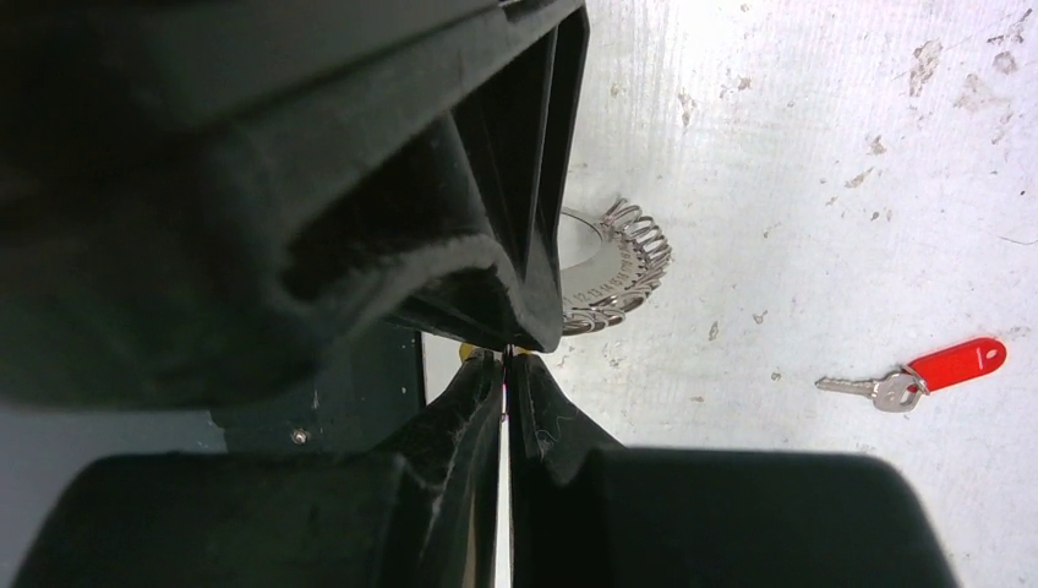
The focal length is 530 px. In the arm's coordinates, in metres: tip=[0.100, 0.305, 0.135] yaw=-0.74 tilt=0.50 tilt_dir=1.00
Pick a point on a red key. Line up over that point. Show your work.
Red key: pixel (974, 358)
Spot straight below the gripper: (531, 234)
Gap right in the picture ≈ 0.231 m
Gap up in the picture ≈ -0.060 m
Picture right, in the arm's axes = (cos(yaw), sin(yaw)) = (cos(-0.74), sin(-0.74)) = (0.738, -0.674)
Picture up, in the arm's axes = (-sin(yaw), cos(yaw)) = (0.674, 0.738)
Move = gap right × picture right + gap up × picture up = 0.231 × (0.738, -0.674) + (-0.060) × (0.674, 0.738) = (0.130, -0.200) m
Target = tip + move = (0.100, 0.305) + (0.130, -0.200) = (0.230, 0.105) m
Length of the move = √(0.130² + (-0.200)²) = 0.239 m
Lined up already (within 0.02 m)? 0.239 ≥ 0.02, so no
